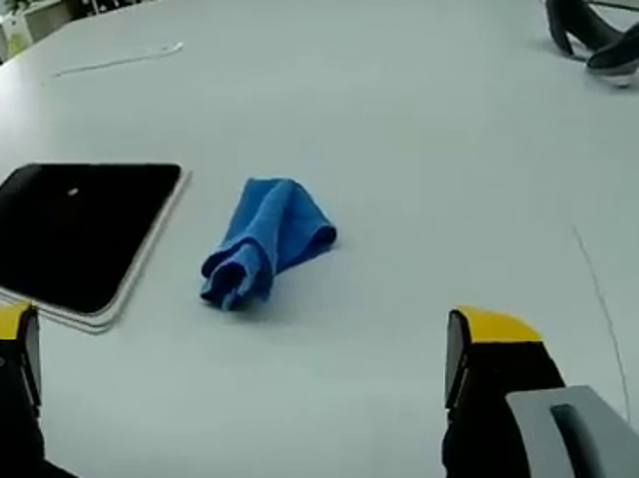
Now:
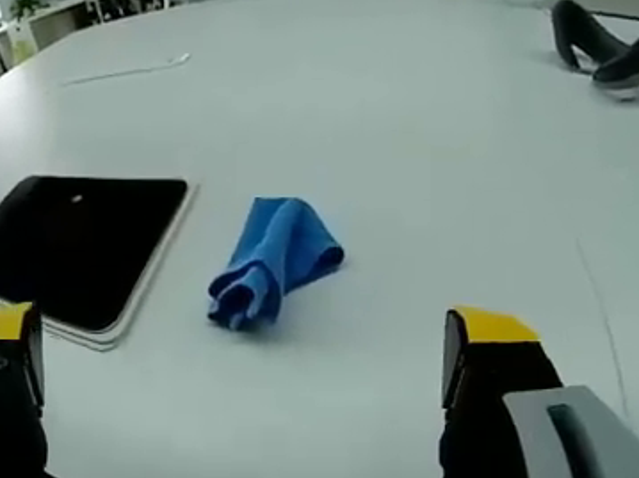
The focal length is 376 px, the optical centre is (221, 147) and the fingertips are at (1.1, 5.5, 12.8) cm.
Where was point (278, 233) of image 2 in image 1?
[271, 212]
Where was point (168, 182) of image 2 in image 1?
[162, 166]
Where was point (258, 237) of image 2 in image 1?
[251, 216]
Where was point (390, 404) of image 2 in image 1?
[388, 390]
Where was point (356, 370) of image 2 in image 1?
[351, 351]
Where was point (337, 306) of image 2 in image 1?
[331, 286]
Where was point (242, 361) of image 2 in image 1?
[235, 342]
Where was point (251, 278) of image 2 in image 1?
[243, 255]
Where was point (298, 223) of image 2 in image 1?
[290, 204]
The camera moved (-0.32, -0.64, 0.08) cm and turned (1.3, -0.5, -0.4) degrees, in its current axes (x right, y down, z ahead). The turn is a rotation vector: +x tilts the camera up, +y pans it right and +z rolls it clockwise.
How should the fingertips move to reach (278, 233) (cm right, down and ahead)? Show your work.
In image 1: (271, 212)
Lens distortion: too large to triangulate
Depth ≈ 22.0 cm
Right of the camera ≈ 3.4 cm
Down from the camera ≈ 5.2 cm
Offset = (right, down, depth) - fingertips = (3.4, 5.2, 22.0) - (1.1, 5.5, 12.8) = (2.3, -0.3, 9.2) cm
Between the fingers? no
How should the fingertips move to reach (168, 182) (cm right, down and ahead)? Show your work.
In image 1: (162, 166)
Lens distortion: small
Without the rotation = (162, 166) rotated by (-1.3, 0.5, 0.4) degrees = (165, 174)
Disparity in y = 174 - 182 = -8 px, too small to triangulate
Depth ≈ 32.6 cm
Right of the camera = (x - centre x) · depth / focal length = (168 - 221) · 32.6 / 376 = -4.6 cm
Down from the camera = (y - centre y) · depth / focal length = (182 - 147) · 32.6 / 376 = 3.0 cm
Offset = (right, down, depth) - fingertips = (-4.6, 3.0, 32.6) - (1.1, 5.5, 12.8) = (-5.7, -2.5, 19.8) cm
Between the fingers? no
